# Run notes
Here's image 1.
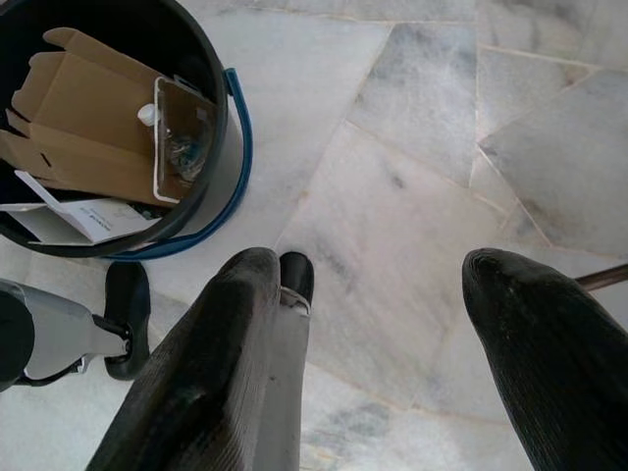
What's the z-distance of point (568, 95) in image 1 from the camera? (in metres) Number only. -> 0.648
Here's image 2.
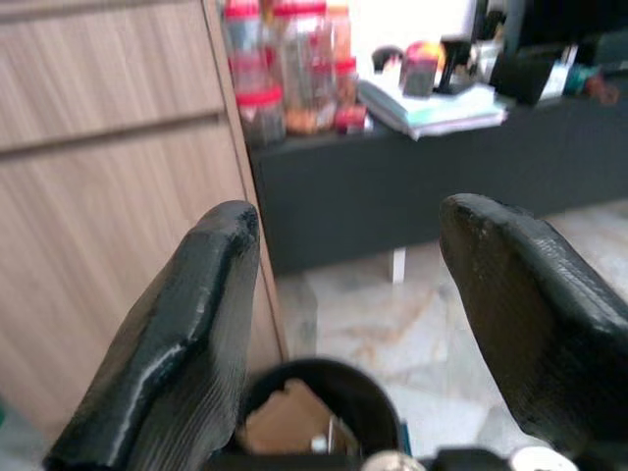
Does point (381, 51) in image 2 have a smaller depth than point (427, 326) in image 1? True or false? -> False
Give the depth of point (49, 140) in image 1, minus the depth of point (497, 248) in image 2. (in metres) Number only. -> 0.415
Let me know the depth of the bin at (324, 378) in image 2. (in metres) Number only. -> 0.777
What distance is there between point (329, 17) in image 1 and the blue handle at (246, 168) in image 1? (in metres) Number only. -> 0.342
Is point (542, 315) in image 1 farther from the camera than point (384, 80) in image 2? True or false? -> False
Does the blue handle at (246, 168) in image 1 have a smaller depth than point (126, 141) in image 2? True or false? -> True
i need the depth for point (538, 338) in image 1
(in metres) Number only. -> 0.067
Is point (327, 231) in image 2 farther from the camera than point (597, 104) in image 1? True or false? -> True
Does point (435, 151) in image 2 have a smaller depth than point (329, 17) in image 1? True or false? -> False
